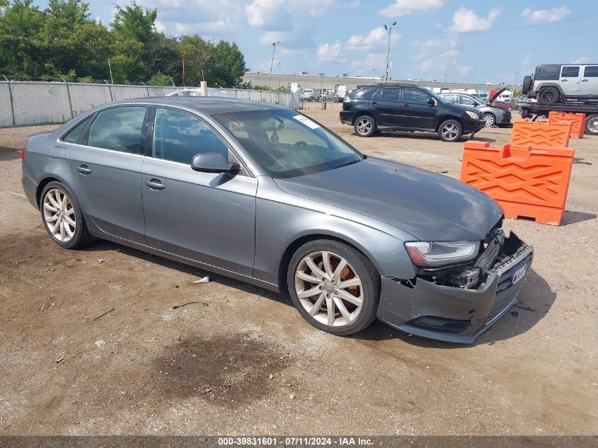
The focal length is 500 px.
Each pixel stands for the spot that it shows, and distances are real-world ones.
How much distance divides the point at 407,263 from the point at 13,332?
9.46ft

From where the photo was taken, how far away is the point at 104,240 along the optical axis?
18.3 feet

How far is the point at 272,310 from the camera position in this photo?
4.05 meters

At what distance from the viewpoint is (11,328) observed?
146 inches

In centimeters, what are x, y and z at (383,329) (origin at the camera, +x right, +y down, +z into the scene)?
(65, 80, 378)

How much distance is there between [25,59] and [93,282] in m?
39.0

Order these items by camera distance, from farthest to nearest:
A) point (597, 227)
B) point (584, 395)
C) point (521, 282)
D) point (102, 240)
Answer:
point (597, 227) > point (102, 240) > point (521, 282) > point (584, 395)

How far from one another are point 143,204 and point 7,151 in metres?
10.2

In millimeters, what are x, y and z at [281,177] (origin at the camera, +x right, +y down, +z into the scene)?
(-137, -361, 3842)

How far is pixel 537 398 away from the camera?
2.99m

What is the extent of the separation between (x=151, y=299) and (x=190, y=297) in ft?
1.06

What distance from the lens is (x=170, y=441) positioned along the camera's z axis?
2574mm

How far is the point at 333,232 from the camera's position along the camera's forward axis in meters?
3.40

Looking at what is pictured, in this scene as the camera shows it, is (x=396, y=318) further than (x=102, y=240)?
No

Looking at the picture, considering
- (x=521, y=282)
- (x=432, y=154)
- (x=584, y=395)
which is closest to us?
(x=584, y=395)

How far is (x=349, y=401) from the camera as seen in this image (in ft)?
9.59

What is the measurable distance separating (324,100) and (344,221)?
4793 cm

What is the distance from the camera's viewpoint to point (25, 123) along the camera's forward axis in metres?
20.5

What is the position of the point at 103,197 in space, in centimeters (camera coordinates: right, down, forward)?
(-185, -25, 471)

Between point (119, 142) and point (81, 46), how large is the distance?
4027 centimetres

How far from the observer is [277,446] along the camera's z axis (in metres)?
2.56

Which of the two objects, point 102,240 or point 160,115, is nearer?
point 160,115
